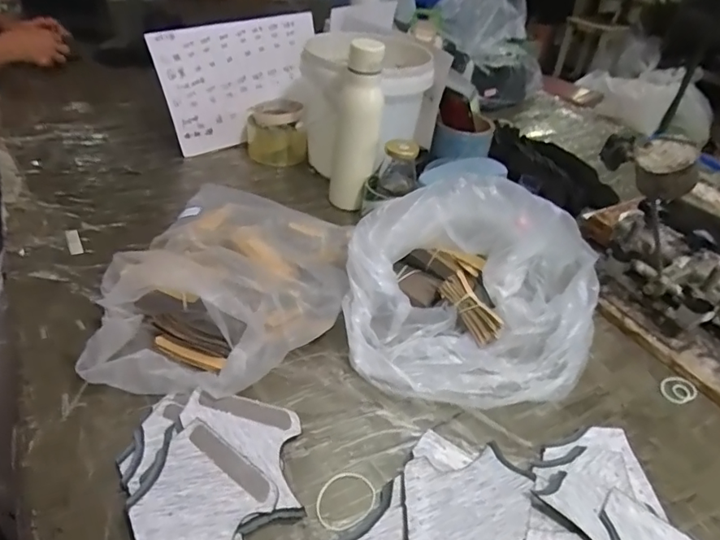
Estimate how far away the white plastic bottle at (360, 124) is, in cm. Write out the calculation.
Edge pixels: (369, 37), (348, 211)
Physical span ≈ 25.8 cm
Span in pixels = sqrt((369 - 348)^2 + (211 - 37)^2) = 175 px
Focal length ≈ 510 px
Distance from the camera = focal length * physical span / span in pixels = 510 * 25.8 / 175 = 75.2 cm
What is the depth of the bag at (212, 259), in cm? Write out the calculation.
Edge pixels: (100, 290), (347, 290)
Physical span ≈ 28.4 cm
Span in pixels = 347 - 100 = 247 px
Distance from the camera = focal length * physical span / span in pixels = 510 * 28.4 / 247 = 58.6 cm
